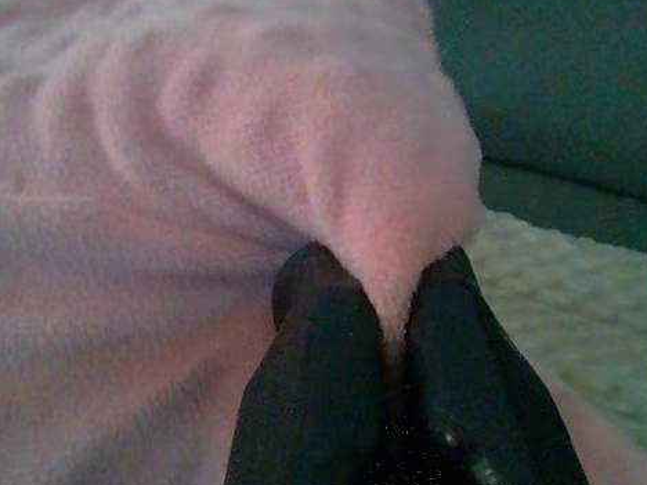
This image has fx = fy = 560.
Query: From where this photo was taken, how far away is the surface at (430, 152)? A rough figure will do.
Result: ~8 cm.
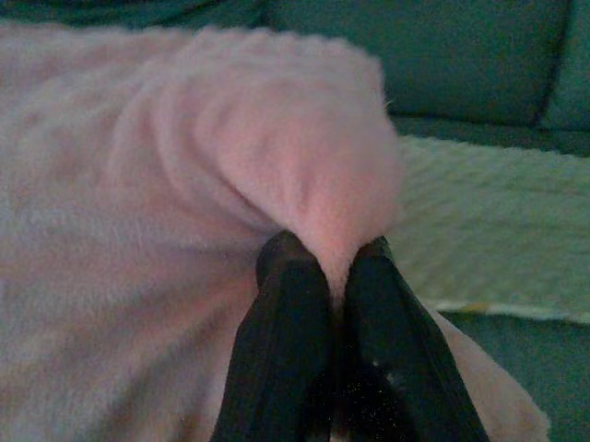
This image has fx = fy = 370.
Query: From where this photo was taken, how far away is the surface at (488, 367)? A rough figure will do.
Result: ~8 cm.
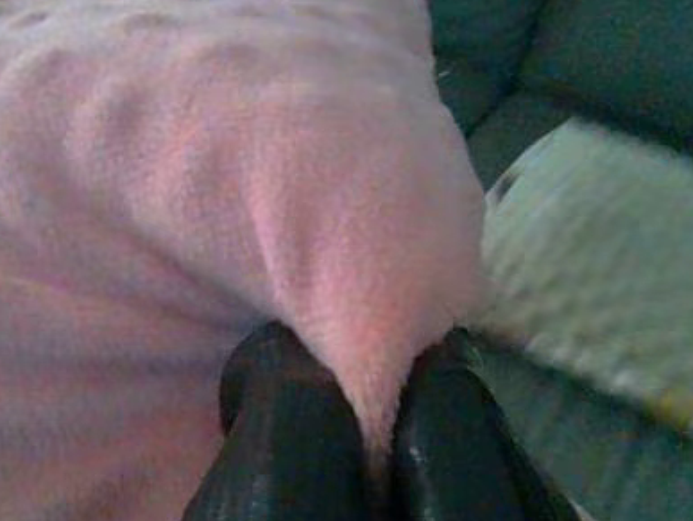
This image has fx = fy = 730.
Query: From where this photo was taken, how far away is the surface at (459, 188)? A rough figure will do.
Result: ~10 cm.
